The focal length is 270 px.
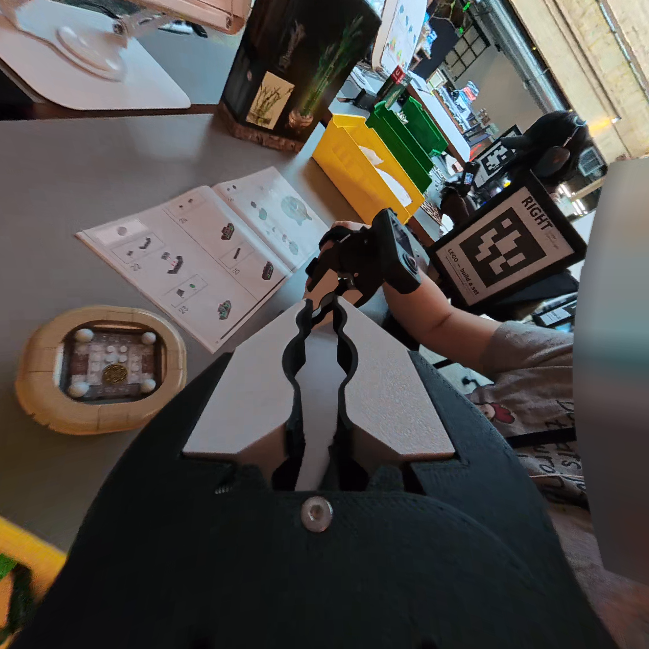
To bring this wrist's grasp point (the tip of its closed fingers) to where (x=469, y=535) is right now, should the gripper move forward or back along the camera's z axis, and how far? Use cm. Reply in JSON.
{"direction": "back", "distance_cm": 10.5}

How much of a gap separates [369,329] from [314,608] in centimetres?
8.0

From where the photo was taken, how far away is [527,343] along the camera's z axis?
1.435 feet

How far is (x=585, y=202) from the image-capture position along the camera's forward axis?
487.6 centimetres

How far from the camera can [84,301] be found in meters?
0.249

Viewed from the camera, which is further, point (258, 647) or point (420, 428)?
point (420, 428)

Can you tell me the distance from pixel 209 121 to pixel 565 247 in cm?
80.2

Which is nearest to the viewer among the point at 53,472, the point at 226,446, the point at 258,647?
the point at 258,647

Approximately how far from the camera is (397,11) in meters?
1.097

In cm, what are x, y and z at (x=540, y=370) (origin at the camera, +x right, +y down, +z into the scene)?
(32.6, 6.9, 41.1)

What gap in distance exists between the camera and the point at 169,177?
1.215 ft

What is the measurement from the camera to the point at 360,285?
1.177ft

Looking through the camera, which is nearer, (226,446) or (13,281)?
(226,446)

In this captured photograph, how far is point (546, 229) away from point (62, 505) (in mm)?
927

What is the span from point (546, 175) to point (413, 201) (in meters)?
0.678

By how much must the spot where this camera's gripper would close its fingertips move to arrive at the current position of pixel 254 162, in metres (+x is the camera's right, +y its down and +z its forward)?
(-0.131, -0.291, 0.359)

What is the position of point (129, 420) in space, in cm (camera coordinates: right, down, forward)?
(-13.8, 6.8, 19.3)

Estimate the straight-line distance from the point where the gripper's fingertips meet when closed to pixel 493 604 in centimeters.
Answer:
12.8

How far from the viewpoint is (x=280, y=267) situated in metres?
0.416

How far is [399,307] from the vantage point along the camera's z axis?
531 mm

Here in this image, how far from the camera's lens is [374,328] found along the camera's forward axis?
108 mm

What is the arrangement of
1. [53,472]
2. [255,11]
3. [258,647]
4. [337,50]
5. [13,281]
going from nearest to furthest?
[258,647] → [53,472] → [13,281] → [255,11] → [337,50]

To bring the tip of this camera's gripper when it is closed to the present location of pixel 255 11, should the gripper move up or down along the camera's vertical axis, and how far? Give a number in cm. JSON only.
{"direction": "up", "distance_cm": 44.3}

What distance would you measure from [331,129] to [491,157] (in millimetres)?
1530

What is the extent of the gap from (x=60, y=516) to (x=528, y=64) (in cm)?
755.6

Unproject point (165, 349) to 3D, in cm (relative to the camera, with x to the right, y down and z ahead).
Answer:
(-13.3, 2.1, 22.8)

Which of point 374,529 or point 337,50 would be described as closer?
point 374,529
